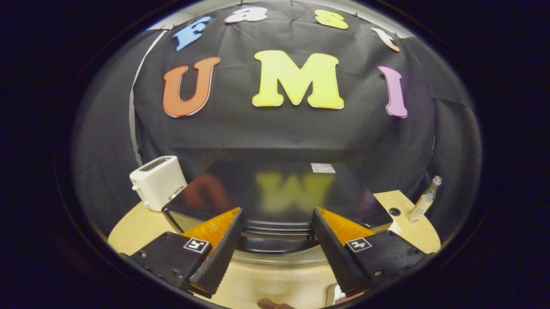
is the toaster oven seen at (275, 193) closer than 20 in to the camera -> yes
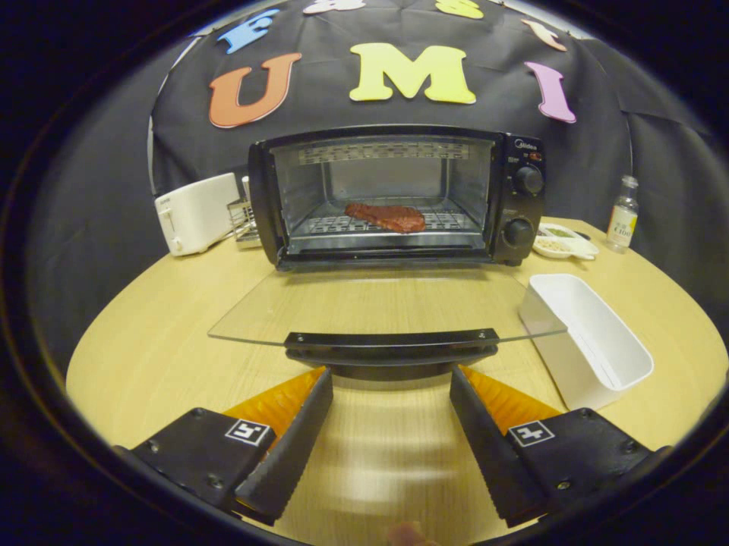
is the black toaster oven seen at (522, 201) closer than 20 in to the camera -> yes
